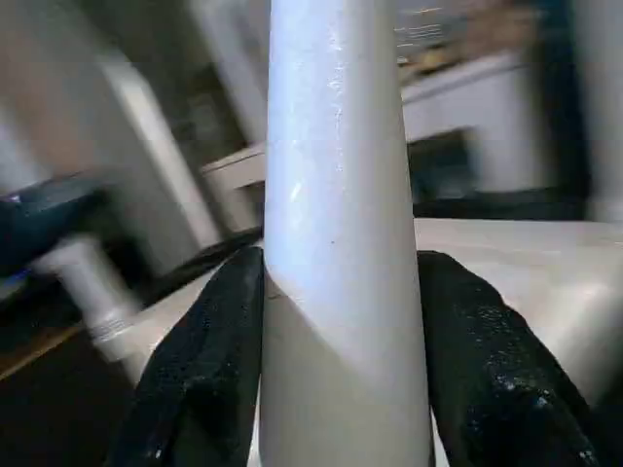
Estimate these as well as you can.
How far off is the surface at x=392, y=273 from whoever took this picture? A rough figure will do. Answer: 8 centimetres
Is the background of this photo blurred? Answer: Yes, the background is noticeably blurred.
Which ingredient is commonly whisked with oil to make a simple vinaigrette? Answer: Vinegar
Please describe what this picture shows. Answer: A smooth, pale cylindrical object stands between two dark gripper fingers, with a blurred indoor scene behind it.
